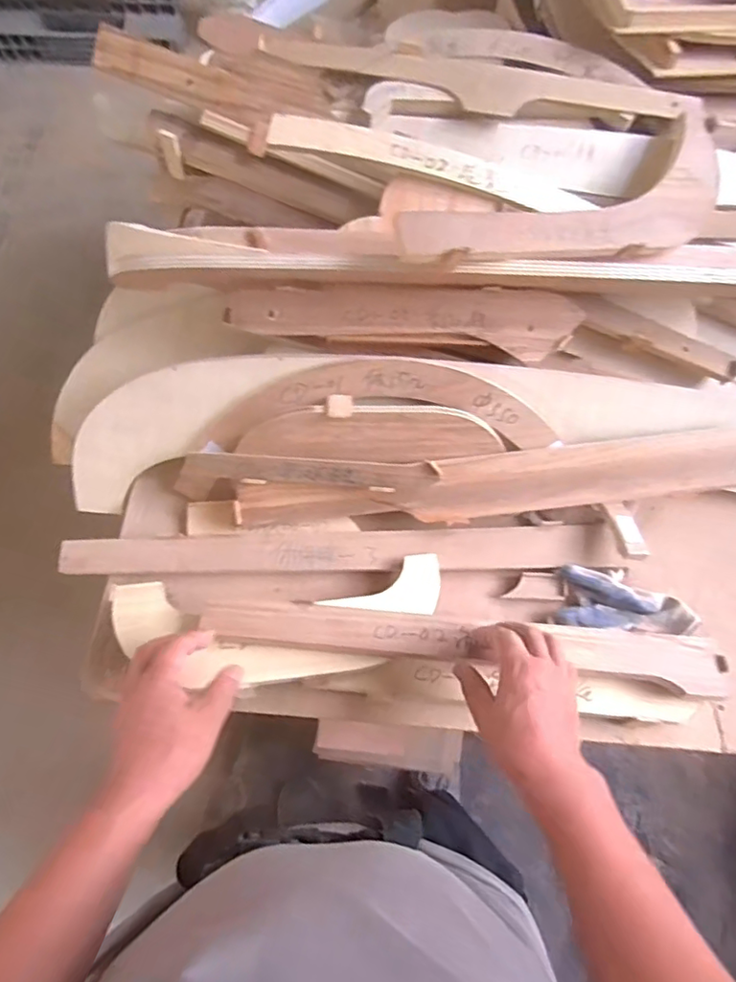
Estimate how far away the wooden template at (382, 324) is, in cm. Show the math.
Edges: (227, 311), (573, 331)
Actual size ≈ 37.8 cm
Size in the image = sqrt((573 - 227)^2 + (331 - 311)^2) = 347 px
Focal length ≈ 580 px
Depth = focal length * actual size / size in the image = 580 * 37.8 / 347 = 63.2 cm
